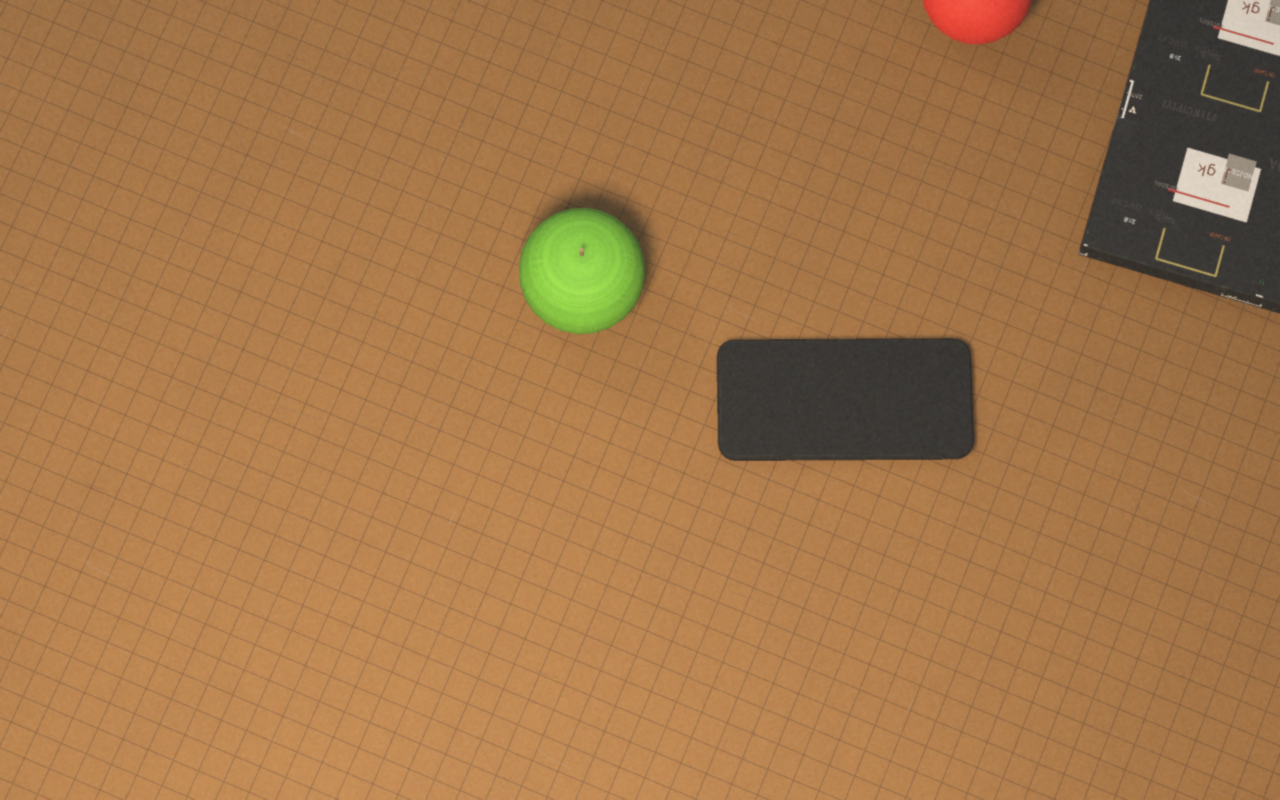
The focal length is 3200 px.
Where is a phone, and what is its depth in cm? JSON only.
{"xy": [844, 399], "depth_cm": 199.2}
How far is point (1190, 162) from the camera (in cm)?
202.0
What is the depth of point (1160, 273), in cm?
201.2
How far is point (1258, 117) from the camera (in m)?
2.028
